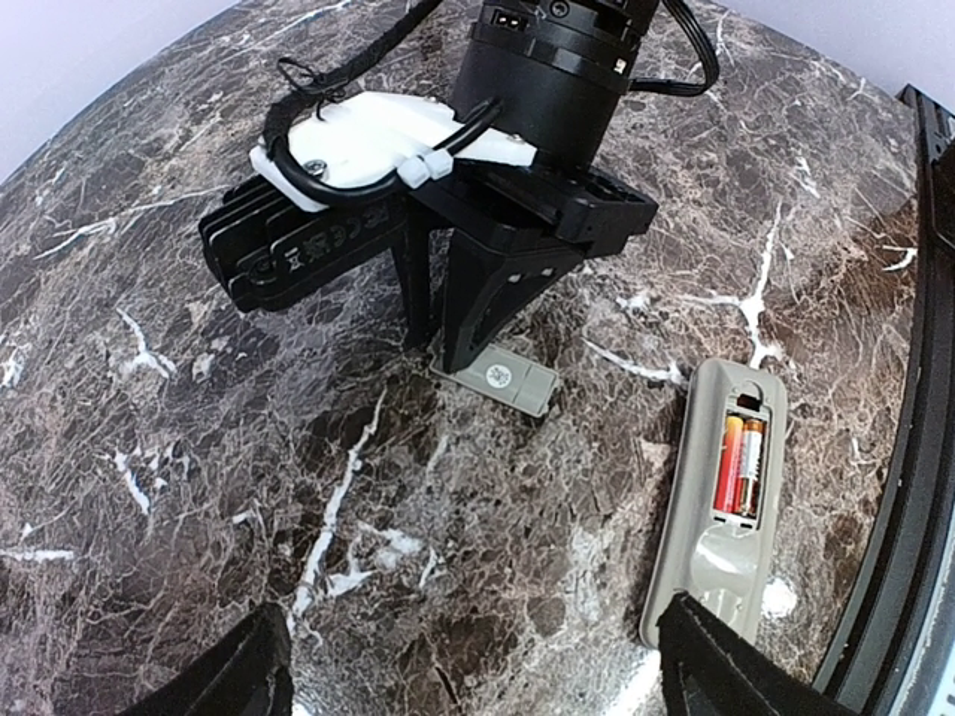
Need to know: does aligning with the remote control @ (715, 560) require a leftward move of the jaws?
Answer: no
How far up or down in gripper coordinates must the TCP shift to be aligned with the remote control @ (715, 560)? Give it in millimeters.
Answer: You'd move 53 millimeters down.
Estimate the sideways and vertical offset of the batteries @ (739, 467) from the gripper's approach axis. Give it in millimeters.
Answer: It's 112 millimeters to the right and 31 millimeters down.
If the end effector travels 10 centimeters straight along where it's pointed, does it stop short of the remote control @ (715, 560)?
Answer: no
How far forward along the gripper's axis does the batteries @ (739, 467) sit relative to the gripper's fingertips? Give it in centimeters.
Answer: About 9.4 centimeters, forward only.
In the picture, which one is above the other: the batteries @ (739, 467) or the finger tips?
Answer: The batteries @ (739, 467) appears above the finger tips in the picture.
